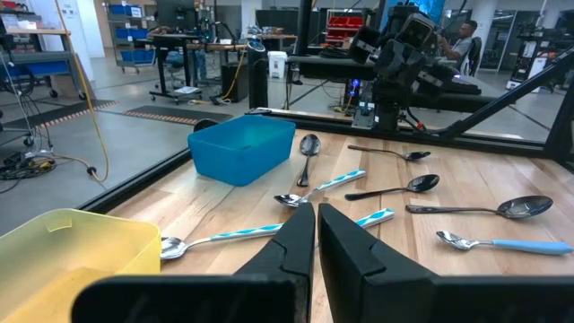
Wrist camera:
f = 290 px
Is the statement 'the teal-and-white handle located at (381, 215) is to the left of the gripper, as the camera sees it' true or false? false
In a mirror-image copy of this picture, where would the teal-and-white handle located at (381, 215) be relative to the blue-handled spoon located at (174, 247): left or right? left
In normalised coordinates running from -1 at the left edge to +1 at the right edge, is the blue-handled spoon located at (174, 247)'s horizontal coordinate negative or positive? negative
